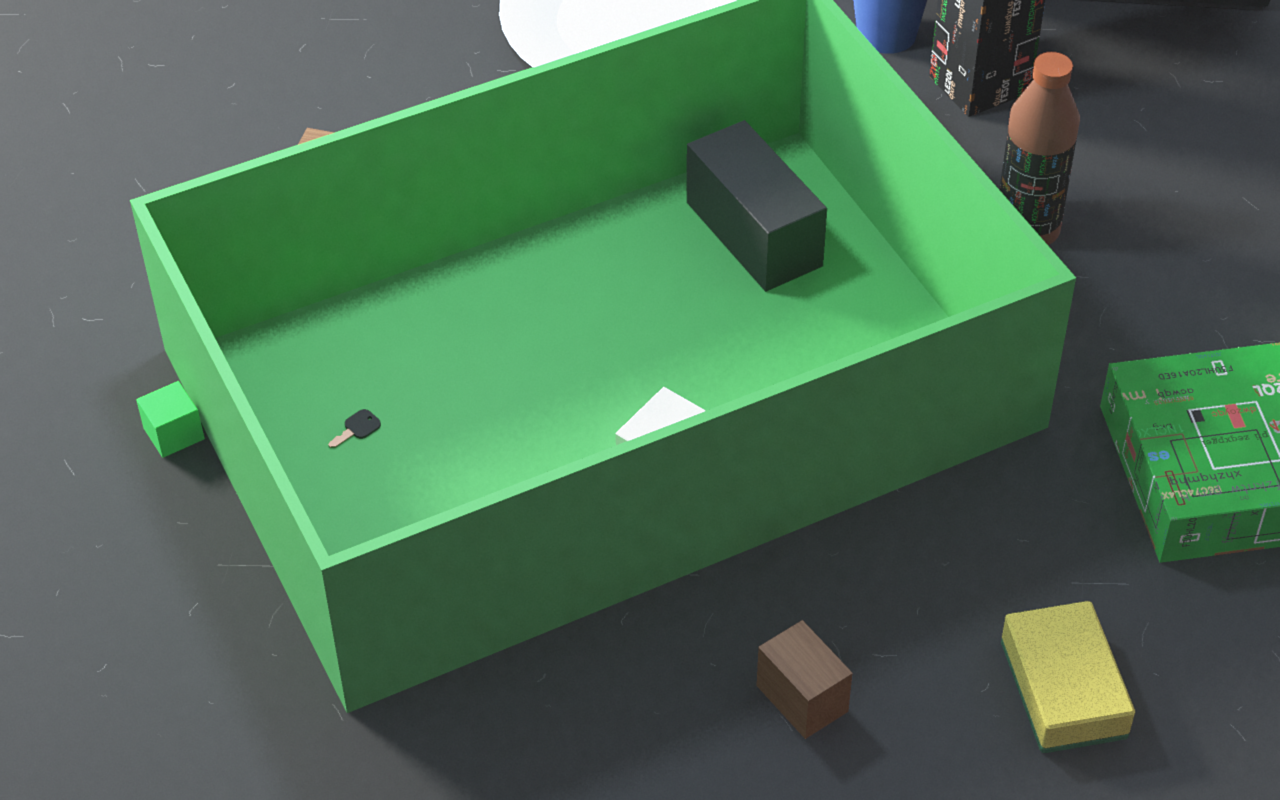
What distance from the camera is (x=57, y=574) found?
5.865 feet

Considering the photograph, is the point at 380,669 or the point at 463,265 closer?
the point at 380,669

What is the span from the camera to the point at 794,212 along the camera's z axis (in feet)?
6.36

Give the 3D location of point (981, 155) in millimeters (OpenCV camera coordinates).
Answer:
(302, -217, 2088)

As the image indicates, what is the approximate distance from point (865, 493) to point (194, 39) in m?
0.81

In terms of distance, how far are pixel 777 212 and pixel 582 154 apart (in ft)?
0.59

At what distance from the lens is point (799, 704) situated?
166.5 centimetres

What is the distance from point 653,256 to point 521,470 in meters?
0.26

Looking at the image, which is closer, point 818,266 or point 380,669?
point 380,669

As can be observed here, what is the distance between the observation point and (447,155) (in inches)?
75.74

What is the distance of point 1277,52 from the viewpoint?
7.144 feet

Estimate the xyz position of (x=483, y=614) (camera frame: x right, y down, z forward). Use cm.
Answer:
(-11.3, 15.4, 169.6)

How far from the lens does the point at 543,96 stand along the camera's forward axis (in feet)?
6.33

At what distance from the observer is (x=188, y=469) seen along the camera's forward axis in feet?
6.09

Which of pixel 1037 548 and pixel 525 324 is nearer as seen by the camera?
pixel 1037 548

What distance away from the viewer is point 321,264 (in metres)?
1.94

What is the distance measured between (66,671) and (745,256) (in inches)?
25.66

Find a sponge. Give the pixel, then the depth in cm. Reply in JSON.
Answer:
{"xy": [1067, 677], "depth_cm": 167.7}
